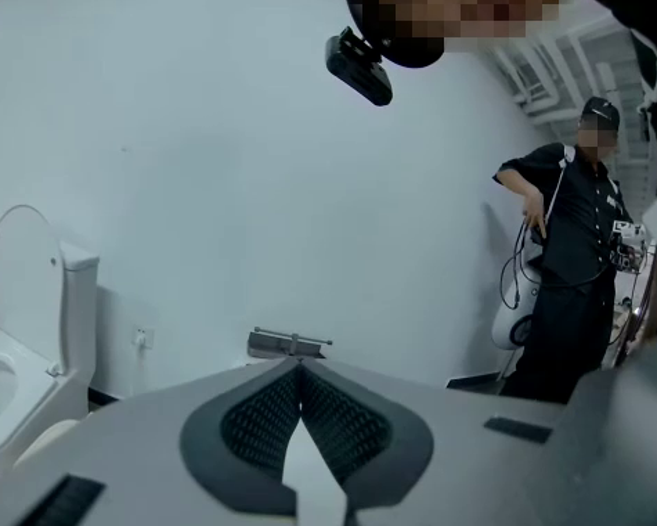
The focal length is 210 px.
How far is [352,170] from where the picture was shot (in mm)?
727

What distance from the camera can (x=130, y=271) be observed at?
1.641 ft

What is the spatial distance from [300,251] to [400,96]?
0.811 meters

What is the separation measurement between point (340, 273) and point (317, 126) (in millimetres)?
534

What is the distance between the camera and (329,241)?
2.403 feet

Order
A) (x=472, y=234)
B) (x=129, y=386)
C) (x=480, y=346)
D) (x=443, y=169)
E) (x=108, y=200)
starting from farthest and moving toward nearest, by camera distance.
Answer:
1. (x=480, y=346)
2. (x=472, y=234)
3. (x=443, y=169)
4. (x=129, y=386)
5. (x=108, y=200)

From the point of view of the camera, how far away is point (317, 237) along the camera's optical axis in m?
0.714

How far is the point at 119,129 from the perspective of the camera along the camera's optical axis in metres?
0.408

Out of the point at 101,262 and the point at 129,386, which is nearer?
the point at 101,262

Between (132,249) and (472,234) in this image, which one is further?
(472,234)

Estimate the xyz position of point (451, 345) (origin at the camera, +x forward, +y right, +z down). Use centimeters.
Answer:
(109.8, 71.1, 46.4)

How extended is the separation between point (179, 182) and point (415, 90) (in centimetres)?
107.5

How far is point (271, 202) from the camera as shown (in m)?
0.641

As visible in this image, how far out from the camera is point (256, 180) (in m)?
0.612

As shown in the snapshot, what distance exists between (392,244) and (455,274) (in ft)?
1.485

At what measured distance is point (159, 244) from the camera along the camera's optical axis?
0.528 m

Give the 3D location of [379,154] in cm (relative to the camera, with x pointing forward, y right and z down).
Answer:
(76.0, 20.8, -41.8)

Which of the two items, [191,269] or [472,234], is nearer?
[191,269]

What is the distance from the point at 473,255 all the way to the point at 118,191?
5.210 ft

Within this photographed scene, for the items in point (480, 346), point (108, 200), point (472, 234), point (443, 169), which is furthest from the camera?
point (480, 346)

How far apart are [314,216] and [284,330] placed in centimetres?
41.7

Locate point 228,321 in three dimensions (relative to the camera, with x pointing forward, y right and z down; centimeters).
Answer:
(64.6, -33.5, 20.5)

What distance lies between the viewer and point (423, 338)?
0.991 meters
